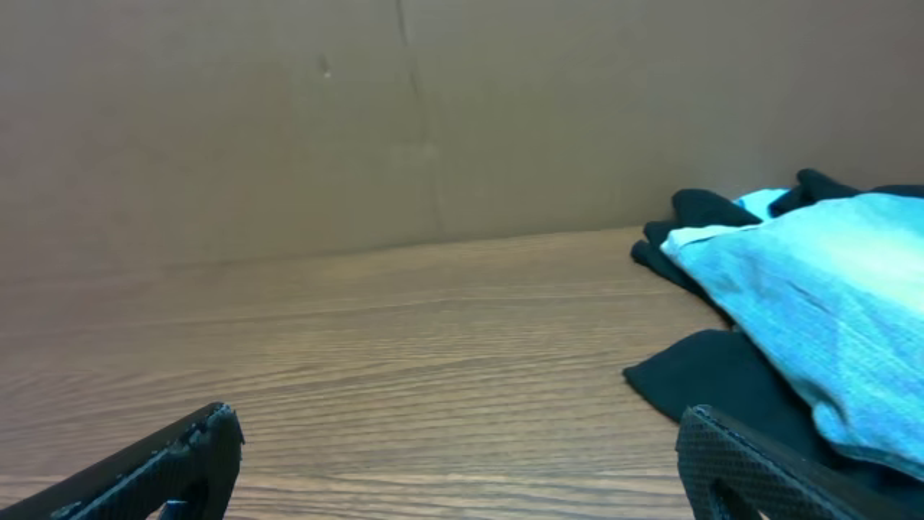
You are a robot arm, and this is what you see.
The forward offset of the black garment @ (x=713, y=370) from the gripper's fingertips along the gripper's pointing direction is 20.3 cm.
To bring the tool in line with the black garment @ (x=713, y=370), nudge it right.
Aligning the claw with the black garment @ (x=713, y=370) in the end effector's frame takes 18.5 cm right and 14.3 cm down.
